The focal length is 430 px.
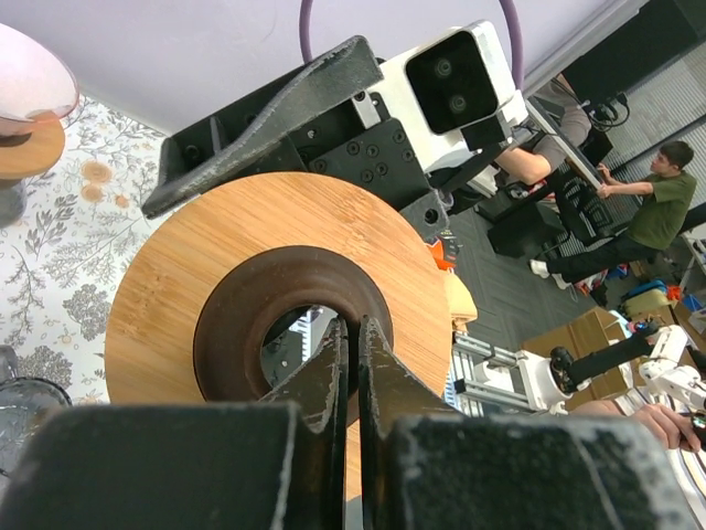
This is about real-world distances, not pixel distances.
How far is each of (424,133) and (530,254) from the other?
396.8 cm

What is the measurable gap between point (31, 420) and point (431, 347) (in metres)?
0.49

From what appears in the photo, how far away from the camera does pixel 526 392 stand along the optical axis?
3.555ft

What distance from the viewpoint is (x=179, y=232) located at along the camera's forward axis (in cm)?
14.3

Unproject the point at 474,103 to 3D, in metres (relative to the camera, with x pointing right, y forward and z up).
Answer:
(0.057, 0.211, 0.080)

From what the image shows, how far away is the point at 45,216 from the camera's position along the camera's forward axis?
21.98 inches

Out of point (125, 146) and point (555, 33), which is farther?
point (555, 33)

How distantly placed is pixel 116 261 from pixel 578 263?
151.25 inches

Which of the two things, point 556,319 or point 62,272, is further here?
point 556,319

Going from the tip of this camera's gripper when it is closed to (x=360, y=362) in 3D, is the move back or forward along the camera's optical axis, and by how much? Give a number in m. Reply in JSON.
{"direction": "back", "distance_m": 0.050}

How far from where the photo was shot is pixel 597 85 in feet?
9.99

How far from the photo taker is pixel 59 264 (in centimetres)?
54.1

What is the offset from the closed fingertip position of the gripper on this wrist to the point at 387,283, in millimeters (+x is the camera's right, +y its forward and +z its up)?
(12, 8, 13)

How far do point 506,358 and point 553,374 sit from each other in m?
0.12

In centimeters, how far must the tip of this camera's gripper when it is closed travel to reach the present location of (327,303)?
1.2

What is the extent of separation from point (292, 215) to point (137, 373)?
7.2cm

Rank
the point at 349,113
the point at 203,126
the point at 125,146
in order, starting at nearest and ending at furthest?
the point at 203,126, the point at 349,113, the point at 125,146

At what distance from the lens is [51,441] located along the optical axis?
32mm

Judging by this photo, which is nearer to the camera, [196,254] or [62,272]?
[196,254]

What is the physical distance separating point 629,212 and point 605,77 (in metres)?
1.15

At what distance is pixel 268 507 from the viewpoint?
0.099 feet

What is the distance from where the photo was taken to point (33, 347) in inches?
19.02

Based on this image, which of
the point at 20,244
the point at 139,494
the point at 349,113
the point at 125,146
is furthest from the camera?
the point at 125,146

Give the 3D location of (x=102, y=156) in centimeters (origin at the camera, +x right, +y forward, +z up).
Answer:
(-39.3, 65.3, 16.8)

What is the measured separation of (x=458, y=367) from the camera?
1.00m

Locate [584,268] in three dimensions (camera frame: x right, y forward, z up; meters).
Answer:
(1.938, 3.712, -0.023)

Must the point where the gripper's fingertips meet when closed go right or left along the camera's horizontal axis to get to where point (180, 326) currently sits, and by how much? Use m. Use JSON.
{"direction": "left", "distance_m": 0.057}
